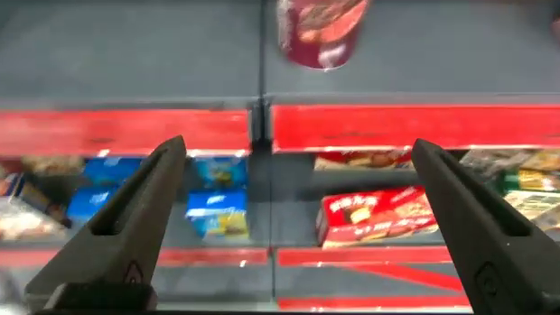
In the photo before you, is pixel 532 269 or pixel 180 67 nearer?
pixel 532 269

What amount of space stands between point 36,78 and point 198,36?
0.14 meters

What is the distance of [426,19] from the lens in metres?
0.28

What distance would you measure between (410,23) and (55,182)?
2.239ft

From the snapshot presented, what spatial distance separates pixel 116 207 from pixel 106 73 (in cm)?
21.9

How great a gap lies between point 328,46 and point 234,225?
0.36 meters

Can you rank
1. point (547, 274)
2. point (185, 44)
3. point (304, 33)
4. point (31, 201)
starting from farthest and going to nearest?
point (31, 201) > point (185, 44) > point (304, 33) > point (547, 274)

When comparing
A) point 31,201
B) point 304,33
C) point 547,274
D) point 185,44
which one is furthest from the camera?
point 31,201

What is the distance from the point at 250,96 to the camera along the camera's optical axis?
0.24 m

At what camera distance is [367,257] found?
560 mm

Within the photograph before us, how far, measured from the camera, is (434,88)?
24.0 centimetres

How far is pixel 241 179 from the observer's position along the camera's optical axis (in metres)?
0.56

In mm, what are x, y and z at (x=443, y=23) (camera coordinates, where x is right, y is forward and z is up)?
(158, 281, 129)

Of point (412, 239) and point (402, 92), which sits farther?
point (412, 239)

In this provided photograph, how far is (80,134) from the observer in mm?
244

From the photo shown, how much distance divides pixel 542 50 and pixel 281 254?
1.551ft

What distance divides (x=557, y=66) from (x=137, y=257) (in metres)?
0.34

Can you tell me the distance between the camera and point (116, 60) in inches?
10.35

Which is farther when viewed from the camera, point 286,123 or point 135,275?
point 286,123

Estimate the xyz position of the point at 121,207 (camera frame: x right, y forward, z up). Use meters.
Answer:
(-0.046, 0.085, -0.014)

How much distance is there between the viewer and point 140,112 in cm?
23.6

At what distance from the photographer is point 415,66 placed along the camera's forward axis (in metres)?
0.25

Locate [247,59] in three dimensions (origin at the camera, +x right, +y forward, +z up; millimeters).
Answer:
(-30, 261, 88)
